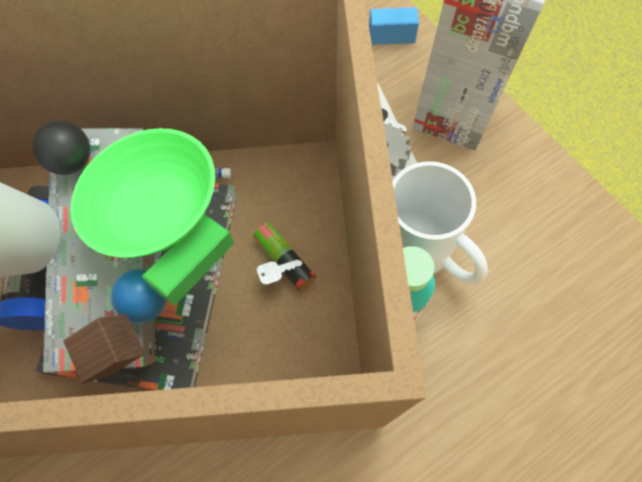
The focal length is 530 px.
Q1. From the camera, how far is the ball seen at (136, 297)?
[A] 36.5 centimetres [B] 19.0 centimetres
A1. A

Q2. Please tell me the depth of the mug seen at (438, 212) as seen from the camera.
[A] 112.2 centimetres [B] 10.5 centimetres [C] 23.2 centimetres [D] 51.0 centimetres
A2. D

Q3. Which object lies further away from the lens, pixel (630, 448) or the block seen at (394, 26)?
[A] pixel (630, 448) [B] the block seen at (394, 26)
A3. B

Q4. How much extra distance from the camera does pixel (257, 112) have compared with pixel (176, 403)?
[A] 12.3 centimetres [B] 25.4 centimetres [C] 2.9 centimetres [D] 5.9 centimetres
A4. B

